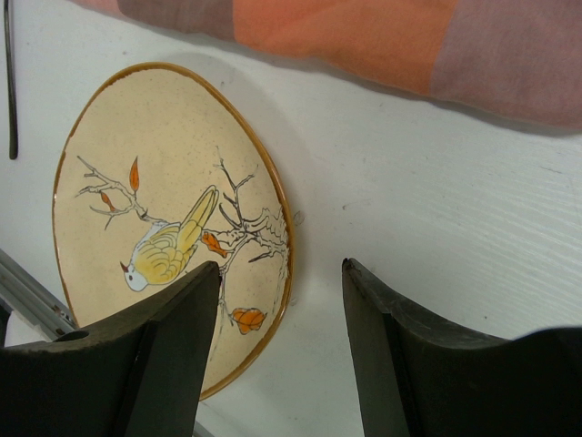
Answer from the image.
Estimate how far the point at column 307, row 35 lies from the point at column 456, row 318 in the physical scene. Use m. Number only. 0.144
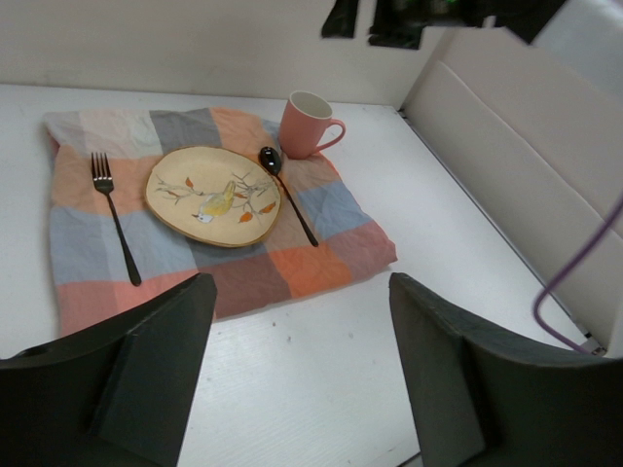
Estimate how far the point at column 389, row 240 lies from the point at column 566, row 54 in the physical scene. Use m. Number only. 0.343
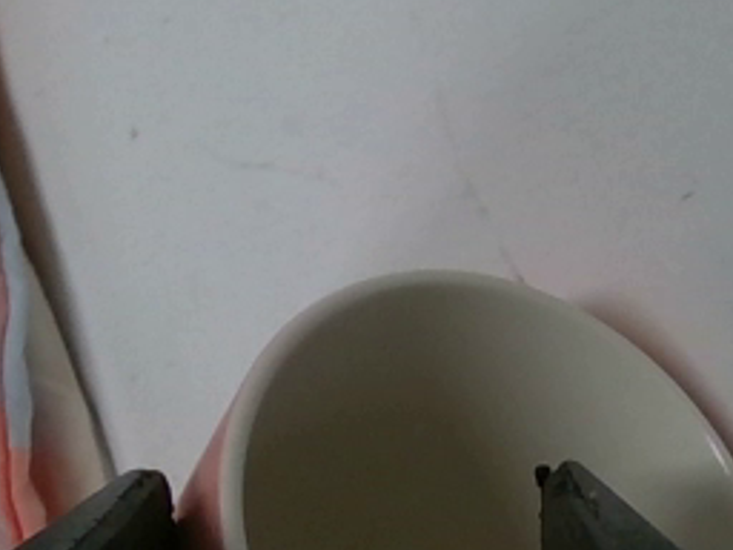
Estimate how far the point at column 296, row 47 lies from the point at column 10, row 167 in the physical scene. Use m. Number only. 0.132
